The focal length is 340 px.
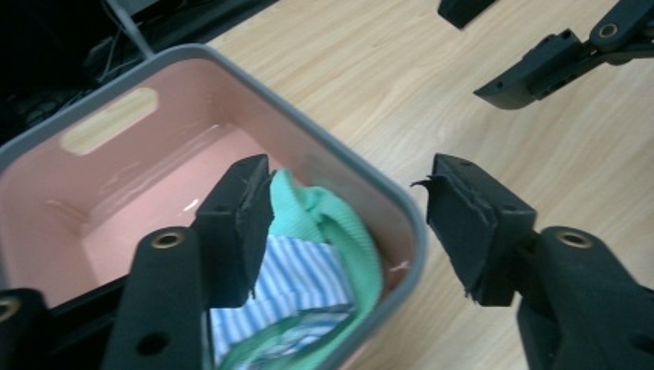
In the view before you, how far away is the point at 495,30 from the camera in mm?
361

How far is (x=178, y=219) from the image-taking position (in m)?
0.288

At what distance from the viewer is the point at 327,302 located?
0.203 m

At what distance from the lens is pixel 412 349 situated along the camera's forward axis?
0.688 feet

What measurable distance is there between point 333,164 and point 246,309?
4.11 inches

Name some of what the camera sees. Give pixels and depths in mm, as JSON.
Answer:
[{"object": "green cloth", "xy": [340, 232], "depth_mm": 233}]

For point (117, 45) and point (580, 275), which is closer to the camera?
point (580, 275)

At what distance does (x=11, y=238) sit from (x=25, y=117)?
1.816m

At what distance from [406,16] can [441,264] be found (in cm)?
30.8

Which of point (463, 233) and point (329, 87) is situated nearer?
point (463, 233)

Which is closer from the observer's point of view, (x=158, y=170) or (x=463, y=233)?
(x=463, y=233)

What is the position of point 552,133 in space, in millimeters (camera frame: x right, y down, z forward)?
(189, -43, 278)

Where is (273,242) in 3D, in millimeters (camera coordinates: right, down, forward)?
(-37, 40, 231)

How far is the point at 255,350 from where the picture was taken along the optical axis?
0.637ft

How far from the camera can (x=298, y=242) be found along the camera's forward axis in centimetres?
23.2

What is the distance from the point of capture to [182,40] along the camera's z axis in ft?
5.515

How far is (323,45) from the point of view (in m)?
0.397

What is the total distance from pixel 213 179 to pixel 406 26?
0.279 m
